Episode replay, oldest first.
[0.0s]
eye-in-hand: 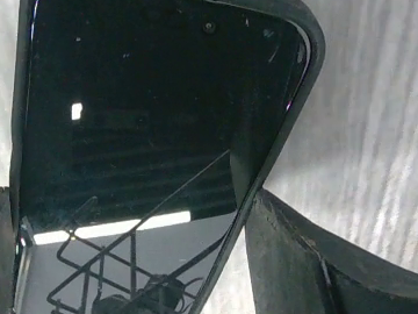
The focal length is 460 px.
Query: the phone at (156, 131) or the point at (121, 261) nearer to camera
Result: The phone at (156, 131), it seems.
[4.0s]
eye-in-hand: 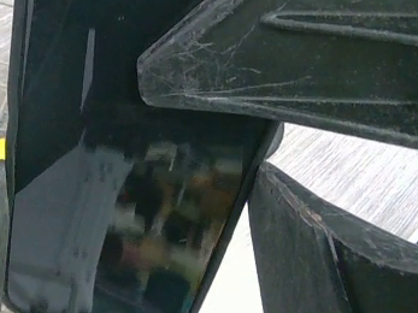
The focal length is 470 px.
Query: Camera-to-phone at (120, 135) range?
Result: Its depth is about 132 mm.
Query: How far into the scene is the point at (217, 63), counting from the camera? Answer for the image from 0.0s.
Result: I'd say 113 mm.
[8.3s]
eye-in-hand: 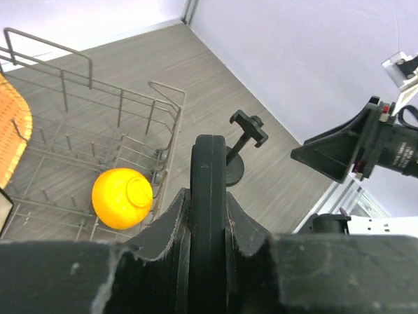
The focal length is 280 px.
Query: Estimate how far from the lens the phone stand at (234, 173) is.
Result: The phone stand at (234, 173) sits about 678 mm away.
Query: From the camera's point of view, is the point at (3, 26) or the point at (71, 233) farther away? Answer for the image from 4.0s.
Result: That's the point at (3, 26).
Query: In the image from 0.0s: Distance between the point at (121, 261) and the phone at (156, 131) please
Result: approx 50 mm
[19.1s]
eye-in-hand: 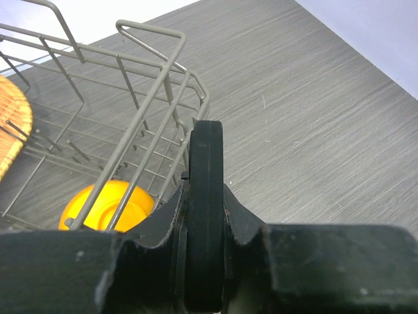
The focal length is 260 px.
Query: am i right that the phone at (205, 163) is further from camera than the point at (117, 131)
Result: No.
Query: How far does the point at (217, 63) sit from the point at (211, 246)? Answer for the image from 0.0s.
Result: My estimate is 61 mm.
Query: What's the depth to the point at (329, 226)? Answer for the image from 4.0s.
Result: I'd estimate 95 mm.
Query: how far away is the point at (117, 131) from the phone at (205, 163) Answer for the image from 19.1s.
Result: 357 mm or so.
